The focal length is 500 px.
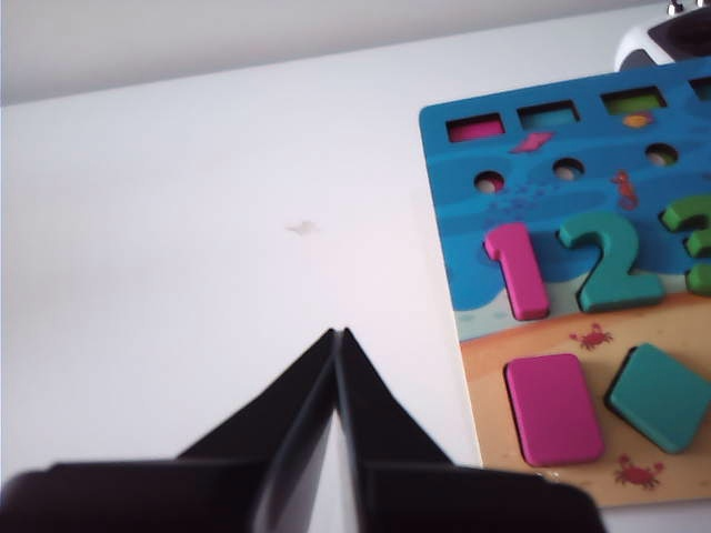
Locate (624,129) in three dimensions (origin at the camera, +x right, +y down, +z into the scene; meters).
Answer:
(0.123, -0.065, 0.240)

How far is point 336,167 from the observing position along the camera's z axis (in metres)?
0.37

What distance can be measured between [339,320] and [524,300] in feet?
0.33

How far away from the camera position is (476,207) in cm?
23.1

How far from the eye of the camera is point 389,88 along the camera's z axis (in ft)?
1.49

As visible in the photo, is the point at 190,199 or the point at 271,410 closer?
the point at 271,410

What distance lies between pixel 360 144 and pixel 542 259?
213 mm

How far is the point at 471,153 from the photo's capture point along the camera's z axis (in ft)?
0.81

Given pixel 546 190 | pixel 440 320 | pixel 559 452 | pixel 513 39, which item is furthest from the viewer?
pixel 513 39

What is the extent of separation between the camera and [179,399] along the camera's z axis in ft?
0.80

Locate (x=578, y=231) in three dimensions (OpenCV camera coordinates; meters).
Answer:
(0.088, -0.015, 0.209)

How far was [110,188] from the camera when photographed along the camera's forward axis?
0.40 m

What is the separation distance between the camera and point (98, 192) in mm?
399

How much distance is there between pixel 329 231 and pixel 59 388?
0.17 m

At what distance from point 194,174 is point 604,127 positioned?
0.29m

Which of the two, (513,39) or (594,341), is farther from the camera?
(513,39)

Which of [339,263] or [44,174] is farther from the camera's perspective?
[44,174]

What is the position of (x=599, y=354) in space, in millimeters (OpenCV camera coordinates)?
(87, 33, 189)

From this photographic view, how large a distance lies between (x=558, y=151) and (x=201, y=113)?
0.35 m

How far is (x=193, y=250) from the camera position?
326 millimetres

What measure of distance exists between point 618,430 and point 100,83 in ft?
1.95

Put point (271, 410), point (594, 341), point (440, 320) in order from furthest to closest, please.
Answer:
point (440, 320), point (594, 341), point (271, 410)

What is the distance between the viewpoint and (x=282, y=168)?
0.38 meters
